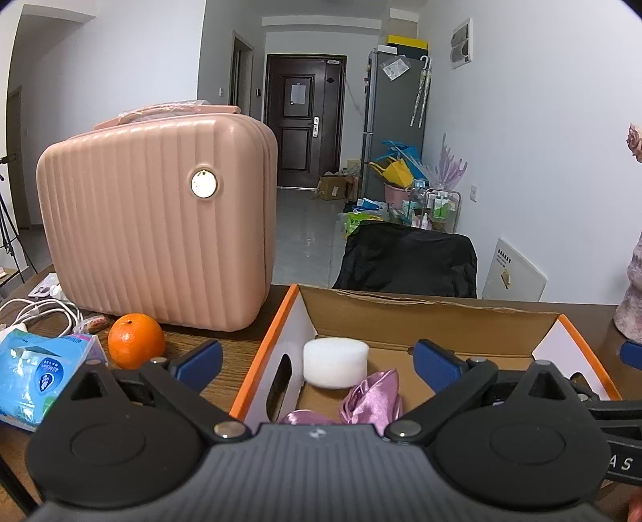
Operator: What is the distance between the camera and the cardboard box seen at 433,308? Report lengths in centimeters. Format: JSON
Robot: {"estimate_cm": 30.1}
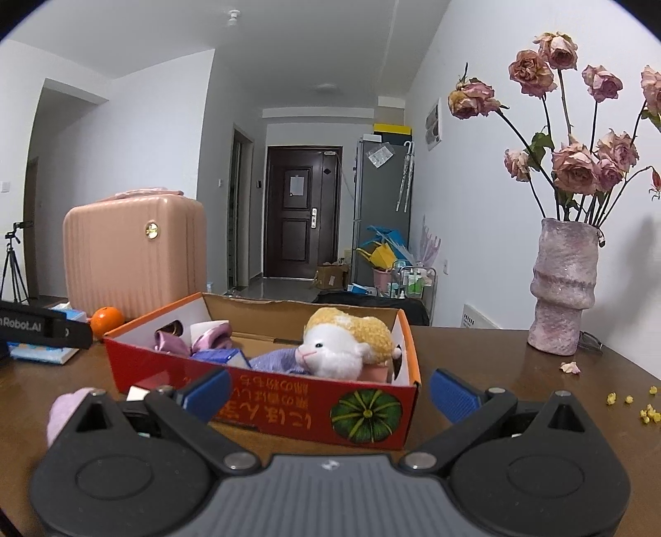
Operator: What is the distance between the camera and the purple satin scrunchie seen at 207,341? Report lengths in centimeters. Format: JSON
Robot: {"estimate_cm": 34.7}
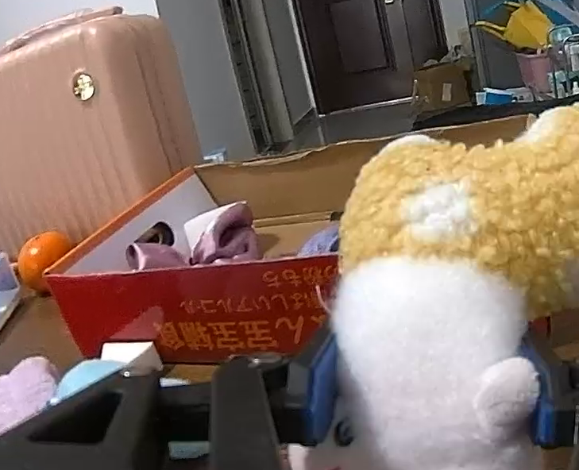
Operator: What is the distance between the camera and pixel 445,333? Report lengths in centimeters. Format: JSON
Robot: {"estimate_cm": 11.3}
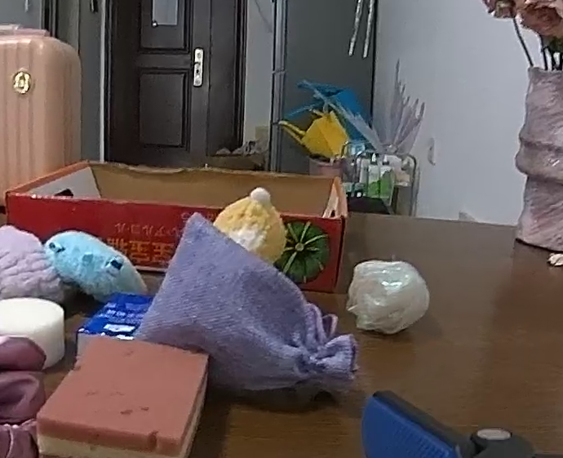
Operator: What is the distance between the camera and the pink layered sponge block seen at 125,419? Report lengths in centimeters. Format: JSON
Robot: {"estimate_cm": 26.9}
